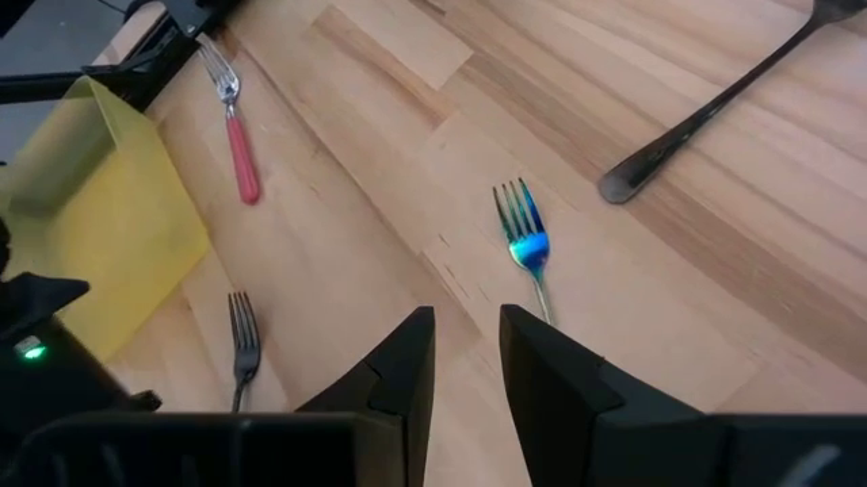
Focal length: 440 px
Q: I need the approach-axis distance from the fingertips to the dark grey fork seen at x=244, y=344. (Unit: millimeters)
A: 194
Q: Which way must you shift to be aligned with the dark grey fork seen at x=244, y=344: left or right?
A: left
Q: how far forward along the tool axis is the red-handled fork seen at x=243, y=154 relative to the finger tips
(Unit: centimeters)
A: 31.0
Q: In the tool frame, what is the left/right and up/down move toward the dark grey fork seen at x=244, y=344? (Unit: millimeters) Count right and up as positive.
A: -154, -134
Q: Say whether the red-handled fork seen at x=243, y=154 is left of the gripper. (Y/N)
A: Y
